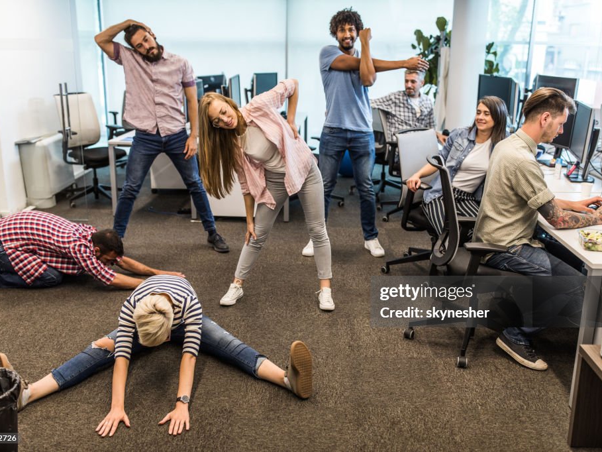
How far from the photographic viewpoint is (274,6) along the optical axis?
714 centimetres

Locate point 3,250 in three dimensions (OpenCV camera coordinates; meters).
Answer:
(-1.66, 0.14, 3.48)

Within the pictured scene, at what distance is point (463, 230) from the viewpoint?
10.5ft

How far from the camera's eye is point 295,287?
3668 millimetres

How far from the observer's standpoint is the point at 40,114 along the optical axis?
16.6ft

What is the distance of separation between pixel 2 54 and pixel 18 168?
88cm

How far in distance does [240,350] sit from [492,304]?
138cm

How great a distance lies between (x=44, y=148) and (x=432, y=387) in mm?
3785

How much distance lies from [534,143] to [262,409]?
1649mm

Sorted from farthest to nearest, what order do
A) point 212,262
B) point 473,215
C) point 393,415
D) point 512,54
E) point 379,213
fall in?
point 512,54 → point 379,213 → point 212,262 → point 473,215 → point 393,415

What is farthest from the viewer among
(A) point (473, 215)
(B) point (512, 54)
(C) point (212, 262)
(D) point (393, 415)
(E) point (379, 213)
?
(B) point (512, 54)

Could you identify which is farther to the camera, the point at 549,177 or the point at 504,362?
the point at 549,177

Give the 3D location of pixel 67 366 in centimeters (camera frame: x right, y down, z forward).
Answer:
(-99, 60, 263)

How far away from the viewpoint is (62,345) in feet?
9.75

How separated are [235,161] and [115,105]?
16.4 ft

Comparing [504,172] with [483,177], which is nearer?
[504,172]

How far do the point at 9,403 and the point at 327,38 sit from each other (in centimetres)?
601

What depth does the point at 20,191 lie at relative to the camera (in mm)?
5023

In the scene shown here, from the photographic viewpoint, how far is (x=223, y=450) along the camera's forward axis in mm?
2259

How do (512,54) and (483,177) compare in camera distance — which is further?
(512,54)

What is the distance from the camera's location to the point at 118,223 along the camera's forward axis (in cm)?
406

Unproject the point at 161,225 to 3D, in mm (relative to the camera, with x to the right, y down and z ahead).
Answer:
(-1079, -8, 4826)

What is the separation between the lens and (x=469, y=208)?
130 inches
